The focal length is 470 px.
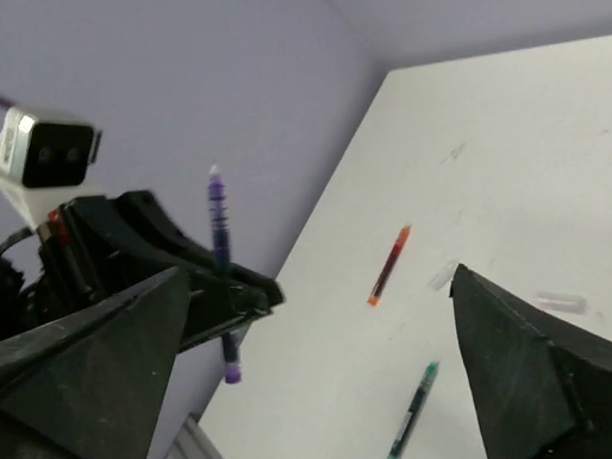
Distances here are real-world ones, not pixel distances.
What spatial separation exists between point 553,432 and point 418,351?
46.4 centimetres

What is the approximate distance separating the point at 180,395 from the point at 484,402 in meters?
0.731

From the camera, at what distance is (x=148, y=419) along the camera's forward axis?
125mm

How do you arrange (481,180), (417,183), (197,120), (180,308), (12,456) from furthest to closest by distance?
(197,120)
(417,183)
(481,180)
(180,308)
(12,456)

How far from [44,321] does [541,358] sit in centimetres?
27.3

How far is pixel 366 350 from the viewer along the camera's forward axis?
1.905 ft

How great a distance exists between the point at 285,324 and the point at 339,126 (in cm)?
37.2

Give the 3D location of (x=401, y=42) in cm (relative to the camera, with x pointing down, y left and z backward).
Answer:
(-32.4, -16.6, -79.4)

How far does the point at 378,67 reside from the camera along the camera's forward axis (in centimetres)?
88.6

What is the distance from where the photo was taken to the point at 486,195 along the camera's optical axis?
560 mm

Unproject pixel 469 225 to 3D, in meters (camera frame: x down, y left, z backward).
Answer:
(-0.005, -0.198, -0.556)

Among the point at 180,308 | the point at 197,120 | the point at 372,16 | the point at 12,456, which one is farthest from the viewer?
the point at 372,16

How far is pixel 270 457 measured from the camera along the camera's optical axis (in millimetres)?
611

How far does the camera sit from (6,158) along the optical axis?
0.264 metres

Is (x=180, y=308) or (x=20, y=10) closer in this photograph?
(x=180, y=308)

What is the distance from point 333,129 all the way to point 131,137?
0.351 m

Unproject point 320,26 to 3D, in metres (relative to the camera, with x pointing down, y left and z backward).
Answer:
(-0.353, -0.026, -0.807)

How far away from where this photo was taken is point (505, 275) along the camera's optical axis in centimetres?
48.9

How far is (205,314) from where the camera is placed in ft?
0.815

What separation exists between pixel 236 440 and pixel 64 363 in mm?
651

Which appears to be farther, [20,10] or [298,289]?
[298,289]

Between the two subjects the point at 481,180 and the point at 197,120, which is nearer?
the point at 481,180

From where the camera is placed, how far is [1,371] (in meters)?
0.074
